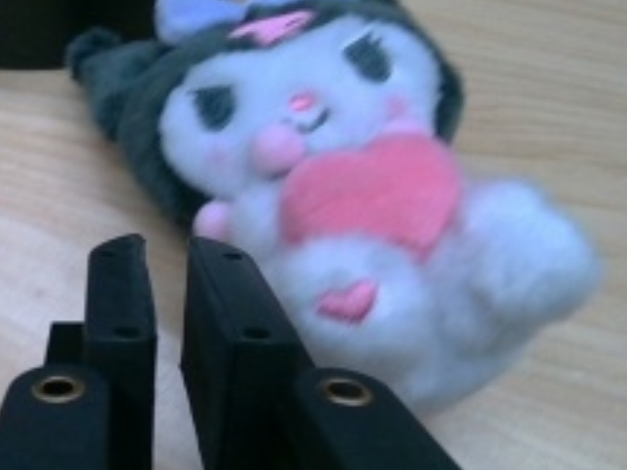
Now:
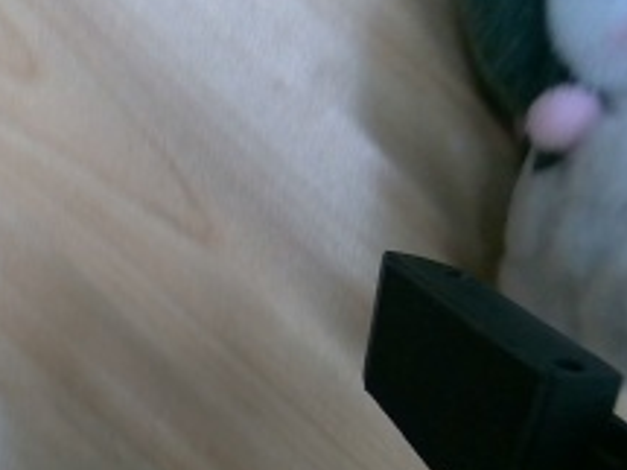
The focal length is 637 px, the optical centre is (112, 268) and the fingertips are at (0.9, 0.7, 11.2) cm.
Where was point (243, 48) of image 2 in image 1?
[5, 273]
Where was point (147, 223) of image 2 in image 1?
out of view
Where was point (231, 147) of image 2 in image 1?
[6, 344]
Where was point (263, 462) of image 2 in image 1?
out of view
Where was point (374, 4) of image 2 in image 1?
[102, 222]
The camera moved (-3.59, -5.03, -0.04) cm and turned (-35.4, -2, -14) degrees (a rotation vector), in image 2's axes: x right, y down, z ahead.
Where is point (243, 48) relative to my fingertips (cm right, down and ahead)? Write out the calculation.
Match in image 1: (5, 273)
Lens distortion: small
With the camera's turn undone = (5, 273) rotated by (35.4, 2, 14) degrees = (65, -204)
Parallax in y = -204 - 48 = -252 px
Pixels from centre = -204 - 268 = -472 px
Depth = (focal length · move down - pixels from centre · move ahead) / parallax = (637 · (-5.03) - (-472) · (-0.04)) / (-252) = (-3204.11 - 18.88) / (-252) = -3222.99 / (-252) = 12.8 cm
Right of the camera = (x - centre x) · depth / focal length = (243 - 112) · 12.8 / 637 = 2.6 cm
Down from the camera = (y - centre y) · depth / focal length = (48 - 268) · 12.8 / 637 = -4.4 cm
From the fingertips = (right, down, depth) - fingertips = (2.6, -4.4, 12.8) - (0.9, 0.7, 11.2) = (1.7, -5.1, 1.6) cm
Would closing now pinch that exact spot? no
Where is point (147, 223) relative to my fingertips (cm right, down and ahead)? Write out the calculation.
Match in image 1: out of view, so can't triangulate
Estimated depth ≈ 12.8 cm
Right of the camera = (x - centre x) · depth / focal length = (147 - 112) · 12.8 / 637 = 0.7 cm
Down from the camera = (y - centre y) · depth / focal length = (223 - 268) · 12.8 / 637 = -0.9 cm
From the fingertips = (right, down, depth) - fingertips = (0.7, -0.9, 12.8) - (0.9, 0.7, 11.2) = (-0.2, -1.6, 1.6) cm
Would closing now pinch that exact spot? no
